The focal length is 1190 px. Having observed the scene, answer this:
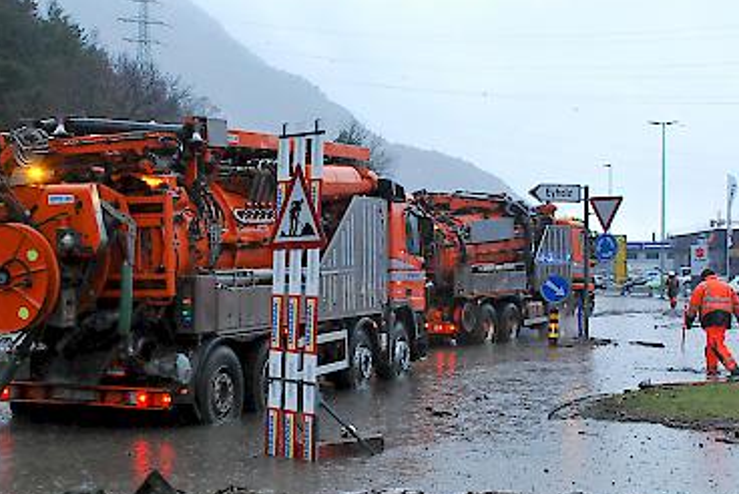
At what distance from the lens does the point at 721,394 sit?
14.4 m

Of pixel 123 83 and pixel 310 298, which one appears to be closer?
pixel 310 298

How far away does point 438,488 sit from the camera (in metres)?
9.02

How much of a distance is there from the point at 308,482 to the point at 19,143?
17.6 ft

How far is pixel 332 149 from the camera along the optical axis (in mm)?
16074

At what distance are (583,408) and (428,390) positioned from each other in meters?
3.07

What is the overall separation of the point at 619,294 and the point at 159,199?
54696 mm

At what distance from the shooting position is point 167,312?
12.3 meters

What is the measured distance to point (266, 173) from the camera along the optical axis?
14485 mm

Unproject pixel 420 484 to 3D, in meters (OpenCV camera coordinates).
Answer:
(0.40, 1.84, 9.19)

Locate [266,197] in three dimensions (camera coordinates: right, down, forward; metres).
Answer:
(-1.26, -0.60, 14.49)

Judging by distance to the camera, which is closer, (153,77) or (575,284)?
(575,284)

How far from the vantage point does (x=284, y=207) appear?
400 inches

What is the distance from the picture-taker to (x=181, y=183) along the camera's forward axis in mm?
12590

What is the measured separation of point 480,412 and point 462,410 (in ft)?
0.88

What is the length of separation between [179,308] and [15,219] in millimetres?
1914

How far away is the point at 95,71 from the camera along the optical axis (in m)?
67.6

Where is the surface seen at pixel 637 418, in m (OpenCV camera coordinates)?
(2.85, 1.83, 12.76)

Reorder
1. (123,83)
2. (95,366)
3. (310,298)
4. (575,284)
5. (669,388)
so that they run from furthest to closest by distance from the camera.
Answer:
(123,83) → (575,284) → (669,388) → (95,366) → (310,298)

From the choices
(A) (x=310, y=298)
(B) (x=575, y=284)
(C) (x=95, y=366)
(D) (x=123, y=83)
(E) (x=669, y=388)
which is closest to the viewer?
(A) (x=310, y=298)

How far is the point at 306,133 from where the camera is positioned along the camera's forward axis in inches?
401

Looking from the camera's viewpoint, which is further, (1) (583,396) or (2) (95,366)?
(1) (583,396)

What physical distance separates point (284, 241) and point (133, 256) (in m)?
2.33
